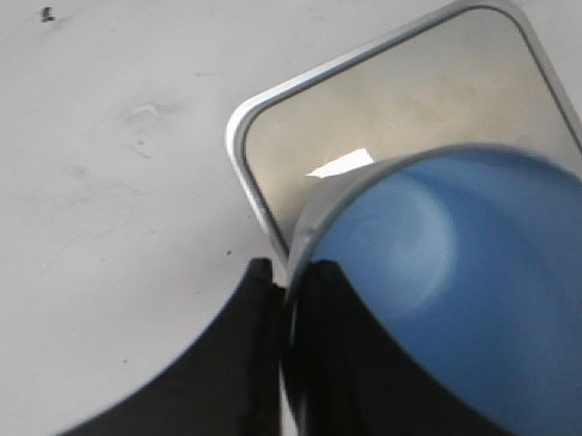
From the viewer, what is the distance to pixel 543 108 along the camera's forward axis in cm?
25.0

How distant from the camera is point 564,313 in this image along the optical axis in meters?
0.16

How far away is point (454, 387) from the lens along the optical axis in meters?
0.17

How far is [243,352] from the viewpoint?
3.42 inches

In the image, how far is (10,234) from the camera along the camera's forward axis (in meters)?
0.29

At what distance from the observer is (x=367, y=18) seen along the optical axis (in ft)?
0.93

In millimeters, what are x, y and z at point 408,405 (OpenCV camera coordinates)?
(14, 23, 73)

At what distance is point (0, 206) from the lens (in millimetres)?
286

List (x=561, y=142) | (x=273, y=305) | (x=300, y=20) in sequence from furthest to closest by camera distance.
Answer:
(x=300, y=20) > (x=561, y=142) > (x=273, y=305)

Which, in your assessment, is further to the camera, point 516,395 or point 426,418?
point 516,395

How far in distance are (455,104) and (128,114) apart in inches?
6.11

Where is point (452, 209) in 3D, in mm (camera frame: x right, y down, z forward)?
(52, -3, 190)

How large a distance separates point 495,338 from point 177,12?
0.21 meters

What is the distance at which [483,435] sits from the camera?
6.7cm

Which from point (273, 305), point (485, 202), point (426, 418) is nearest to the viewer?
point (426, 418)

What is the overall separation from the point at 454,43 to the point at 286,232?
109 millimetres

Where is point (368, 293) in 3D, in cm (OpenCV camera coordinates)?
(2.6, 2.5, 19.6)

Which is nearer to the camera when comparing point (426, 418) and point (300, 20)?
point (426, 418)

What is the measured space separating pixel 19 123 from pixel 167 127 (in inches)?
2.80

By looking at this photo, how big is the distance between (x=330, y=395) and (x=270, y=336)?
0.01 m

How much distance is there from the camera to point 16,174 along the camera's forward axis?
0.29 meters

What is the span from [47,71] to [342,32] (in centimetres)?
14.6

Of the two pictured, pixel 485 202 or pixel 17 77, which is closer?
pixel 485 202
